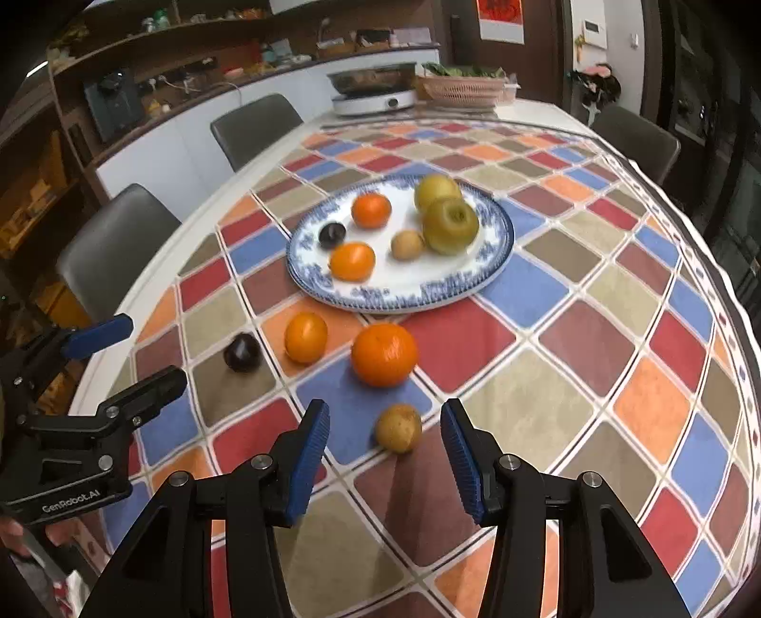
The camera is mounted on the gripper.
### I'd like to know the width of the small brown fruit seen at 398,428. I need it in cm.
~2.4 cm

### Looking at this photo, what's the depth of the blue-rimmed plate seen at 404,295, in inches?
~8.3 in

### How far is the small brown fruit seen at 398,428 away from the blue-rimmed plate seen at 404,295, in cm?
~10.1 cm

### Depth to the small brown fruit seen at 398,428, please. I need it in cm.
~14.3 cm

